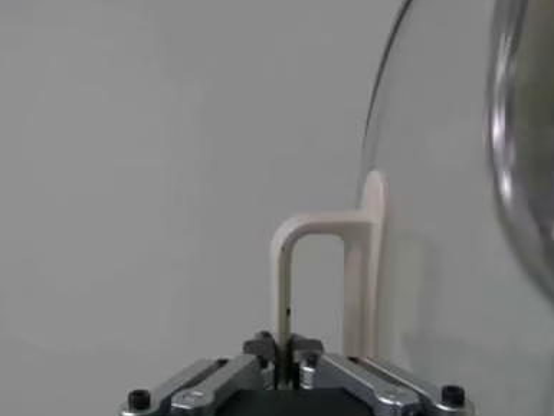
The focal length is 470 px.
Depth reading at point (16, 79)? Answer: around 51.4 cm
distance from camera to point (97, 144)? Answer: around 52.3 cm
Which one is closer up, point (10, 413) or point (268, 66)? Answer: point (268, 66)
Is the separation between point (134, 104) and the camera under 23 cm? Answer: no
Tell me the distance from the viewpoint to point (137, 314). Answer: around 55.3 cm
